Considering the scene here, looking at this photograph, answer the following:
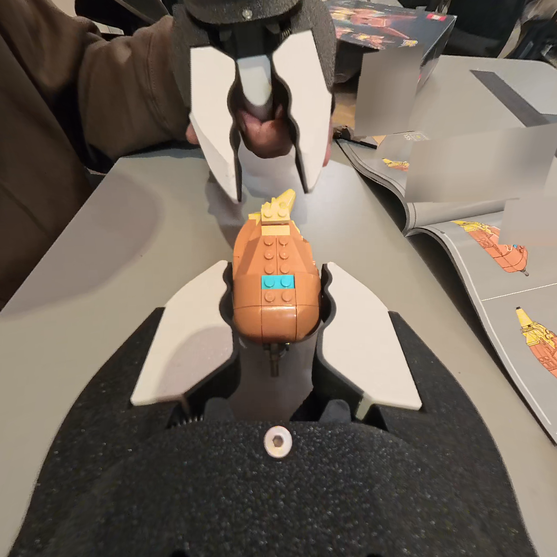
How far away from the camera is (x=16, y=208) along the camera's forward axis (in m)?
0.195

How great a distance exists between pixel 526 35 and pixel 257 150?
2423mm

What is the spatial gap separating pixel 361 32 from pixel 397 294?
15.53 inches

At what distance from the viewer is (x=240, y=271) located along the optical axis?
0.124 meters

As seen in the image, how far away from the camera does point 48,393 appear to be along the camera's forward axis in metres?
0.149

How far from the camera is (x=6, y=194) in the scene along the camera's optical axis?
18.9 centimetres

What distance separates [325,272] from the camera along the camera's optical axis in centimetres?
12.0

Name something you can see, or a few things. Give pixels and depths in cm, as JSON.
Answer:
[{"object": "grey table", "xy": [90, 271], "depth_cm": 19.9}, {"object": "lego model", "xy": [276, 301], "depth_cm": 11.0}, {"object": "set box", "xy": [392, 24], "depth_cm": 36.8}]

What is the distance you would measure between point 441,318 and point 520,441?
8.2cm

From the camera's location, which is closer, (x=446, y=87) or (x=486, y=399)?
(x=486, y=399)

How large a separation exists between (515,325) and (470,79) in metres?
0.544

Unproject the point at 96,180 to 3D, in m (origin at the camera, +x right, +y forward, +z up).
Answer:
(-0.222, 0.286, 0.120)

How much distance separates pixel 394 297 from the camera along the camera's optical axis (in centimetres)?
19.5

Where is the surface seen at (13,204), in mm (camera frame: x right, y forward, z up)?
(-219, 193, 61)

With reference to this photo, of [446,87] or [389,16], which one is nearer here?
[389,16]

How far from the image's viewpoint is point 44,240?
21.4 cm

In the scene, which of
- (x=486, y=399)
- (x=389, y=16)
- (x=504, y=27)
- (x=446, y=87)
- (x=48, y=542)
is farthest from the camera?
(x=504, y=27)

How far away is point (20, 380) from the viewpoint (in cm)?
15.2
